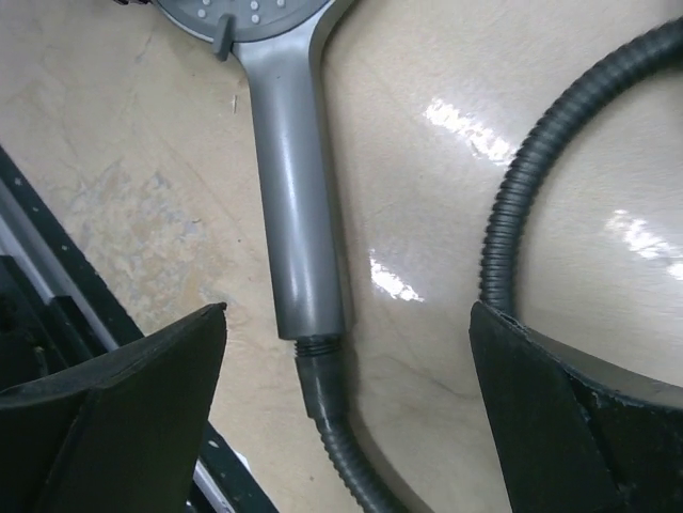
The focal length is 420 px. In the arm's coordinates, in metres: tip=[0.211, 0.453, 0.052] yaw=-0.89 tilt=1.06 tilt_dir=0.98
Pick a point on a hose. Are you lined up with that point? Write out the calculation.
Hose: at (530, 192)
Where the gripper would land, going straight down: (385, 312)
Error right in the image ≈ 0.061 m
Error up in the image ≈ 0.042 m
Image right, in the arm's axes = (cos(yaw), sin(yaw)) = (cos(-0.89), sin(-0.89)) = (0.629, -0.777)
Image up, in the arm's axes = (-sin(yaw), cos(yaw)) = (0.777, 0.629)
Move = error right × image right + error up × image up = 0.061 × (0.629, -0.777) + 0.042 × (0.777, 0.629) = (0.071, -0.021) m
Goal = tip + move = (0.211, 0.453) + (0.071, -0.021) = (0.282, 0.432) m
Length of the move = √(0.071² + (-0.021)²) = 0.074 m
Lined up (within 0.02 m)? 0.074 ≥ 0.02, so no
